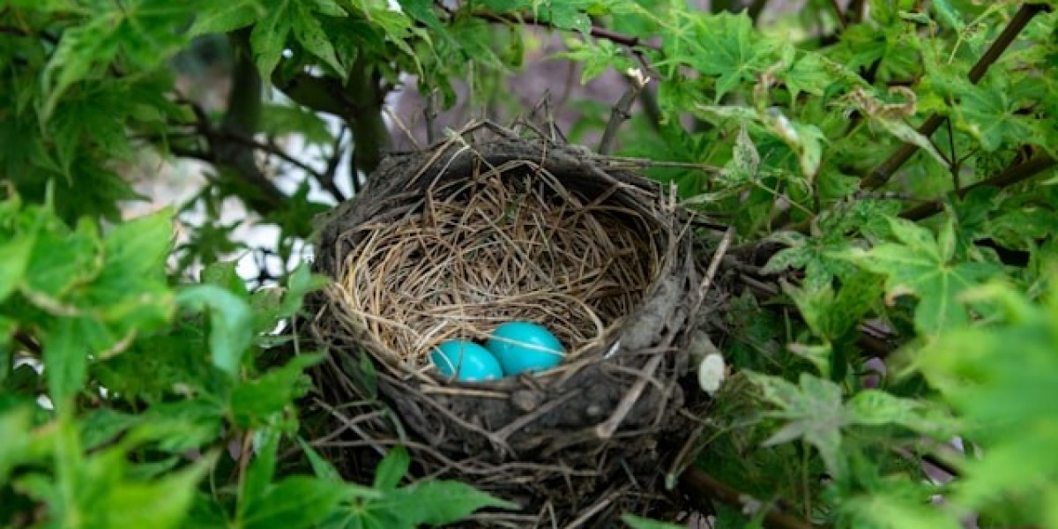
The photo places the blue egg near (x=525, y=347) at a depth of 0.642 metres.
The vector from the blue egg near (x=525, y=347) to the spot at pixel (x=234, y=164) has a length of 0.243 metres.
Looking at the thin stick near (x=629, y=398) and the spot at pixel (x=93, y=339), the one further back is the thin stick near (x=629, y=398).
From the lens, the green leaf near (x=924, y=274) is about 0.531 metres away.
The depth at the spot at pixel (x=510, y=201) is 0.673 metres.
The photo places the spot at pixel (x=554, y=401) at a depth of 0.548 metres.
